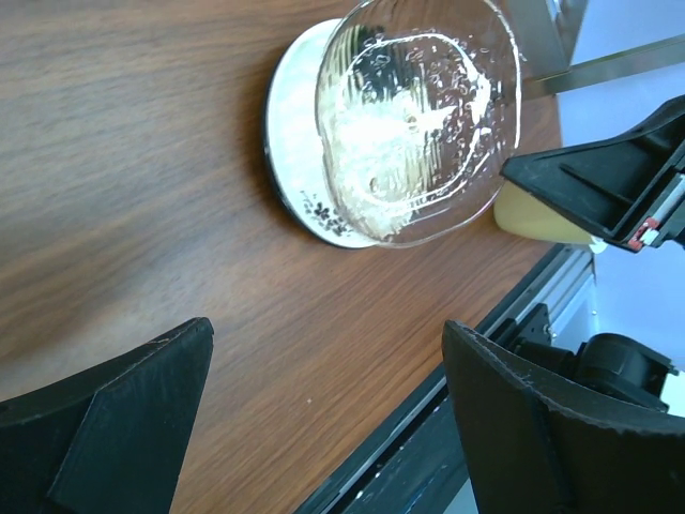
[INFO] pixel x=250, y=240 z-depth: 265 mm
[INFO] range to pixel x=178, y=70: 227 mm
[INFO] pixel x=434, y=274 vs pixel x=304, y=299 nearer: pixel x=304, y=299
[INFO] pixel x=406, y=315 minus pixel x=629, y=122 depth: -189 mm
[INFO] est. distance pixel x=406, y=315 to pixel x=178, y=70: 259 mm
